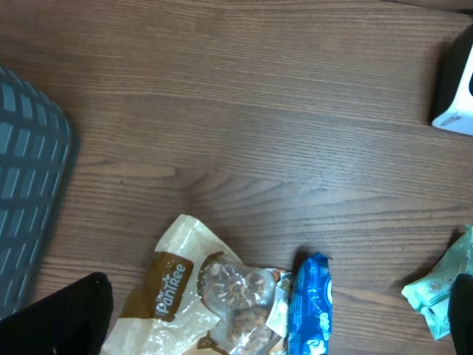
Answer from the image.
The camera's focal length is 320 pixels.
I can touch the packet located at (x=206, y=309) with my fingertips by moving 7.7 centimeters to the left, 20.9 centimeters down and 17.9 centimeters forward.
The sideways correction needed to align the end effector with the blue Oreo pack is 3.7 centimeters to the right.
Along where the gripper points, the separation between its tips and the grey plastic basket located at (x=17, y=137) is 18.6 centimeters.
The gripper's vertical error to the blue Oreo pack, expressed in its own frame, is 20.5 centimeters down.
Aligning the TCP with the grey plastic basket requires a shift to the left.
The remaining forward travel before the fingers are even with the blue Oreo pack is 18.3 centimeters.
